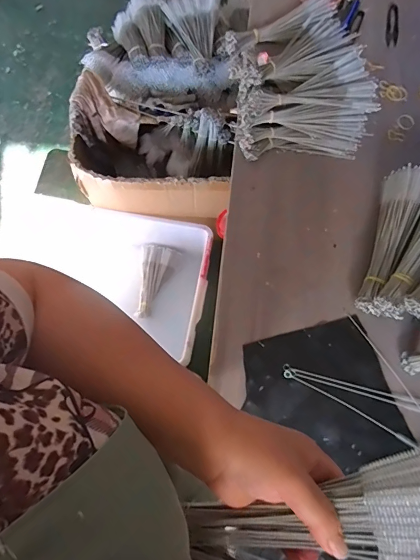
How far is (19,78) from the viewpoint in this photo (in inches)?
60.63

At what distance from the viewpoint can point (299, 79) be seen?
66.8cm

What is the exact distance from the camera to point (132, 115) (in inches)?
40.44

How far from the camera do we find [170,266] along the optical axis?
1.305 m

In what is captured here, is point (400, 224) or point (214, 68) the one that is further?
point (214, 68)

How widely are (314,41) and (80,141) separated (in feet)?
2.012

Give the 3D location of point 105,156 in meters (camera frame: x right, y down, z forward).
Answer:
(-0.308, -0.365, 1.131)

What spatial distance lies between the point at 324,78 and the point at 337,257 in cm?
30.4

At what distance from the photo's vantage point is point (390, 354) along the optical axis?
0.613 metres

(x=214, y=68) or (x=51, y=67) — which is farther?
(x=51, y=67)

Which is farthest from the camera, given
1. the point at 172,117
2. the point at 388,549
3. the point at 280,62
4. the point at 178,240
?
the point at 178,240

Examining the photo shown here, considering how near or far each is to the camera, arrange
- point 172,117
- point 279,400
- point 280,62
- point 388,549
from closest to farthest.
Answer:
point 388,549 < point 279,400 < point 280,62 < point 172,117

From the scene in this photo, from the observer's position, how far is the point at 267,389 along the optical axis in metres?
0.597

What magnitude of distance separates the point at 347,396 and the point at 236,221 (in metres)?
0.329

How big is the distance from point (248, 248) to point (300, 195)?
0.140 m

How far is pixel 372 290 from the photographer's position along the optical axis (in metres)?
0.595

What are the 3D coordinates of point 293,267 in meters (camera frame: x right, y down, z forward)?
(0.141, -0.022, 0.654)

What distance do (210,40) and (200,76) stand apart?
100mm

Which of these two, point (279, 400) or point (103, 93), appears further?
point (103, 93)

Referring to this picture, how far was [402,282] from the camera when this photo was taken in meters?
0.556

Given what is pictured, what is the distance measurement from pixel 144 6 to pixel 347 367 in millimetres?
1109

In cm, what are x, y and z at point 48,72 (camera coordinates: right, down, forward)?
(-65.2, -83.7, 153.2)

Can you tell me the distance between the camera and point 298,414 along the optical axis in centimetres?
59.0
